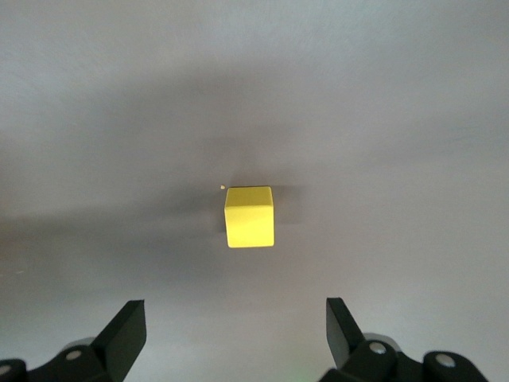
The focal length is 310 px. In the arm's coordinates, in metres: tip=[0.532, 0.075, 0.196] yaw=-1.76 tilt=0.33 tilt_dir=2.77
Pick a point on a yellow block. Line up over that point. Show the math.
Yellow block: at (249, 216)
Spot straight below the gripper: (255, 171)
Offset right in the picture ~ -0.003 m
Offset up in the picture ~ -0.030 m
Picture right, in the arm's axes = (cos(yaw), sin(yaw)) = (cos(-1.76), sin(-1.76)) = (-0.188, -0.982)
Picture up, in the arm's axes = (-sin(yaw), cos(yaw)) = (0.982, -0.188)
Move = offset right * picture right + offset up * picture up = -0.003 * (-0.188, -0.982) + (-0.030) * (0.982, -0.188) = (-0.029, 0.009) m
Target = tip + move = (0.532, 0.075) + (-0.029, 0.009) = (0.503, 0.084) m
Length of the move = sqrt((-0.029)**2 + 0.009**2) = 0.030 m
Lined up before the move (within 0.02 m)? 0.030 >= 0.02, so no
